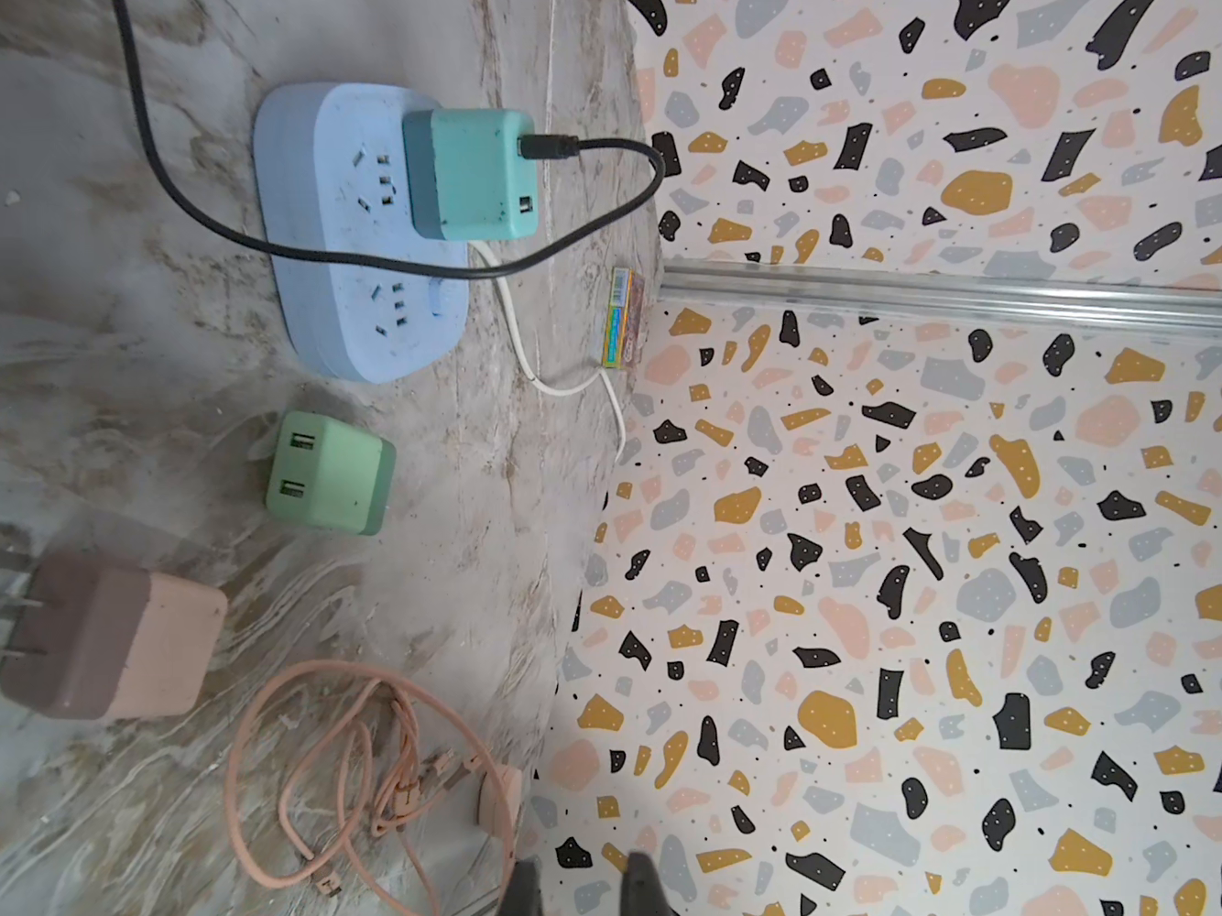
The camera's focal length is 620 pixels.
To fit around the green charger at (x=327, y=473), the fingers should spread 1.9in.
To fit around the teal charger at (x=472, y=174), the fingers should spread 2.0in.
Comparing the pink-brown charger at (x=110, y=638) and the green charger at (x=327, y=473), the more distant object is the green charger.
